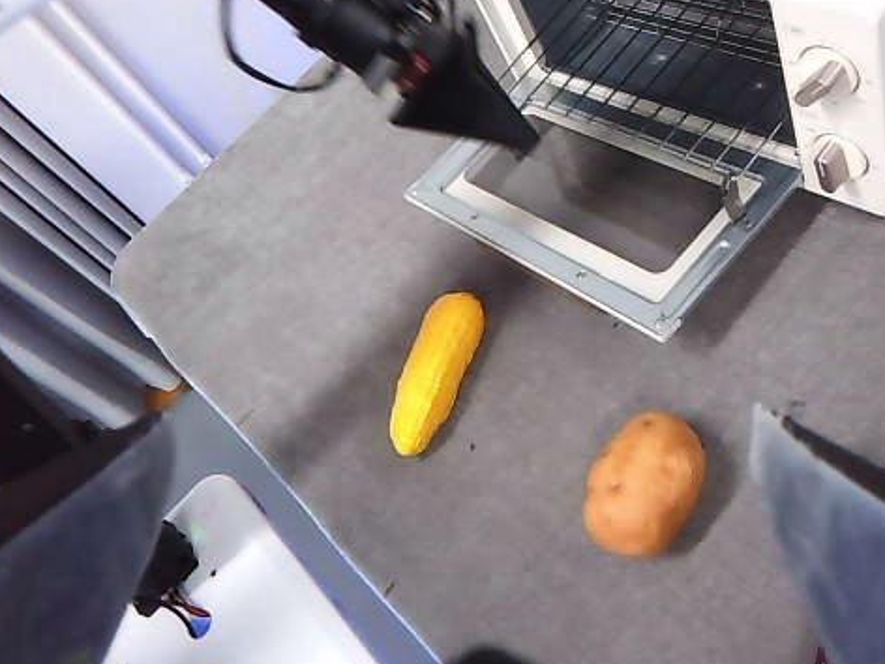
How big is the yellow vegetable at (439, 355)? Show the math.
Actual size ≈ 13.4 cm
Endpoints: (399, 453), (466, 292)
Size in pixels = √((466 - 399)² + (453 - 292)²) = 174 px
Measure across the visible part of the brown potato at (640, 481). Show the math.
Actual size ≈ 6.2 cm
Endpoints: (600, 455), (689, 514)
Size in pixels = √((689 - 600)² + (514 - 455)²) = 107 px
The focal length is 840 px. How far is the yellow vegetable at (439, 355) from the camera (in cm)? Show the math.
Distance from the camera = focal length · actual size / size in pixels = 840 · 13.4 / 174 = 64.7 cm
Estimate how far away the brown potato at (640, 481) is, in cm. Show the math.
Distance from the camera = focal length · actual size / size in pixels = 840 · 6.2 / 107 = 48.7 cm
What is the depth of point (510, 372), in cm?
64.7
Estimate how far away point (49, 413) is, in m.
0.53
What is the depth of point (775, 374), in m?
0.56
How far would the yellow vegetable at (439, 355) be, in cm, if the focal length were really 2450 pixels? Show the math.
Distance from the camera = focal length · actual size / size in pixels = 2450 · 13.4 / 174 = 188.7 cm
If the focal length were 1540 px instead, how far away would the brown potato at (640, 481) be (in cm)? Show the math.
Distance from the camera = focal length · actual size / size in pixels = 1540 · 6.2 / 107 = 89.2 cm
